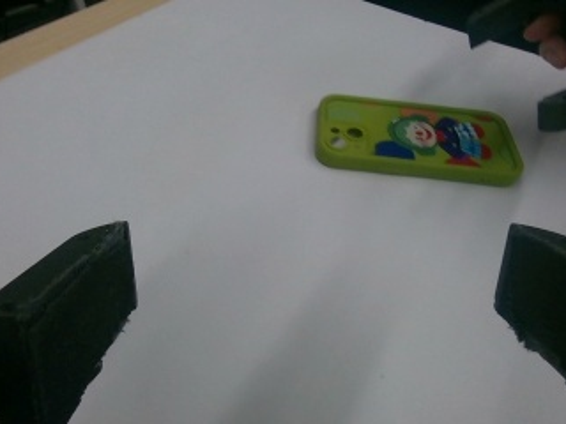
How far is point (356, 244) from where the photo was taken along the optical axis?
0.789ft

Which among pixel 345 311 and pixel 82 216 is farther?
pixel 82 216

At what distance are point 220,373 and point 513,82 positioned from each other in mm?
375

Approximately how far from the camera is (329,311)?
0.694ft

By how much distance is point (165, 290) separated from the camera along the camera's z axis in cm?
21.2

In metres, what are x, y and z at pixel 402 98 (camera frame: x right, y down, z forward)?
(0.106, -0.101, 0.341)

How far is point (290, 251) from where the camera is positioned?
0.233m

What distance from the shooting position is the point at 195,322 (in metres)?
0.202

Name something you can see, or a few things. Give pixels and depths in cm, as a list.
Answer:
- green case (420,138): 29.1 cm

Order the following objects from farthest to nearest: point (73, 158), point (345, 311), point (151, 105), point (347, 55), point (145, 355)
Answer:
point (347, 55) → point (151, 105) → point (73, 158) → point (345, 311) → point (145, 355)

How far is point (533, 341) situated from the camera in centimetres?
8.3

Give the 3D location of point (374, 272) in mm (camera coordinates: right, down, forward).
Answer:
(54, 36, 228)

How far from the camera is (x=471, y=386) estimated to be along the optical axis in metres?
0.192

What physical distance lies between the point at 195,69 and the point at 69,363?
326 millimetres

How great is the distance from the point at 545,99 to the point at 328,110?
0.146 metres

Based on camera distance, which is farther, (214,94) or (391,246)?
(214,94)

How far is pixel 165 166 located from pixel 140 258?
0.247 feet

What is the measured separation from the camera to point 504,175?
273 mm
